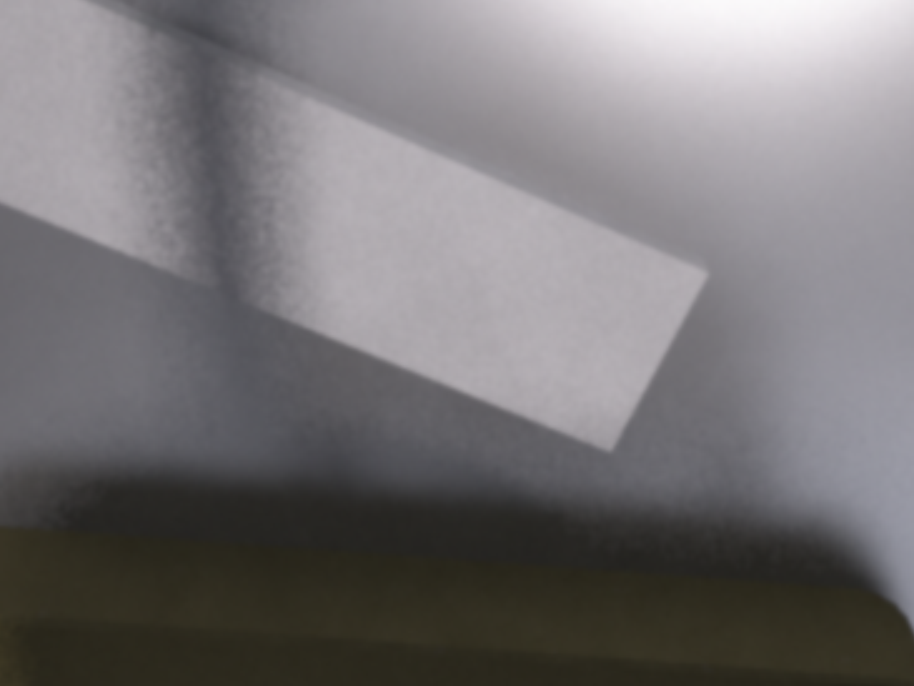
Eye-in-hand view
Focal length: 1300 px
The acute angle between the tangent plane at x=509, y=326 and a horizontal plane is 0°.
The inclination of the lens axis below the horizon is 66°.
